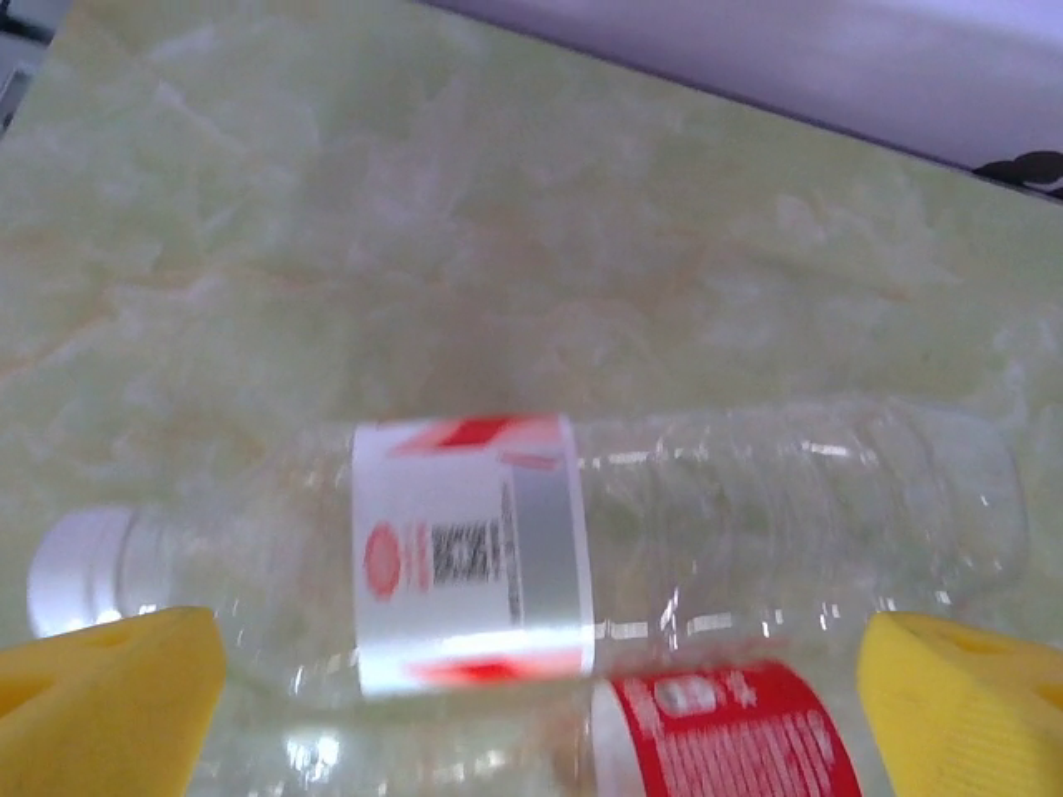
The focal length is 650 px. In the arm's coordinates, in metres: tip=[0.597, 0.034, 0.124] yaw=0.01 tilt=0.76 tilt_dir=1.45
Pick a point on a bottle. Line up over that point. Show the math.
Bottle: at (519, 548)
Spot straight below the gripper: (517, 589)
Gap right in the picture: about 0.000 m
Gap up in the picture: about 0.008 m
Picture right, in the arm's axes = (cos(yaw), sin(yaw)) = (cos(0.01), sin(0.01)) = (1.000, 0.010)
Picture up, in the arm's axes = (-sin(yaw), cos(yaw)) = (-0.010, 1.000)
Move = gap right * picture right + gap up * picture up = 0.000 * (1.000, 0.010) + 0.008 * (-0.010, 1.000) = (0.000, 0.008) m
Target = tip + move = (0.597, 0.034) + (0.000, 0.008) = (0.597, 0.042) m
Distance to move = sqrt(0.000^2 + 0.008^2) = 0.008 m
Lined up before the move (within 0.02 m)? 0.008 < 0.02, so yes
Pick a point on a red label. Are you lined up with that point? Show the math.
Red label: at (733, 731)
Spot straight below the gripper: (517, 589)
Gap right in the picture: about 0.049 m
Gap up in the picture: about -0.029 m
Picture right, in the arm's axes = (cos(yaw), sin(yaw)) = (cos(0.01), sin(0.01)) = (1.000, 0.010)
Picture up, in the arm's axes = (-sin(yaw), cos(yaw)) = (-0.010, 1.000)
Move = gap right * picture right + gap up * picture up = 0.049 * (1.000, 0.010) + (-0.029) * (-0.010, 1.000) = (0.049, -0.029) m
Target = tip + move = (0.597, 0.034) + (0.049, -0.029) = (0.646, 0.005) m
Distance to move = sqrt(0.049^2 + (-0.029)^2) = 0.057 m
Lined up (within 0.02 m)? 0.057 >= 0.02, so no
